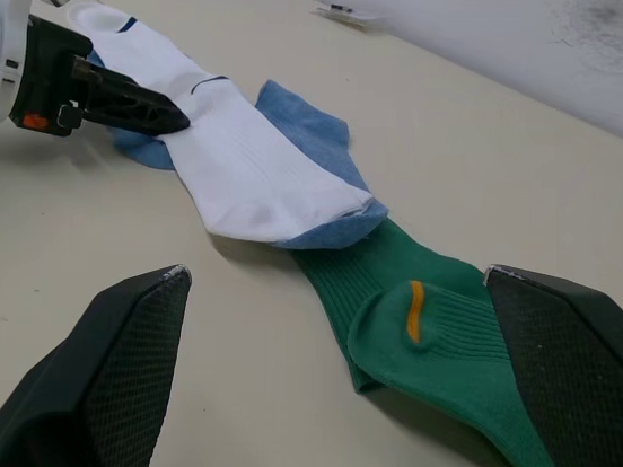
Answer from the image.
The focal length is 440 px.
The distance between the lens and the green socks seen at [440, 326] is 20.0 cm.
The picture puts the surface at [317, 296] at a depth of 22.7 cm.
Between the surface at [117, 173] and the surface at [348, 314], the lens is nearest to the surface at [348, 314].
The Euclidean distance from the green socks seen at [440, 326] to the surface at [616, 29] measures 60.3 cm.
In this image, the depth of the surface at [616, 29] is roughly 58.4 cm.
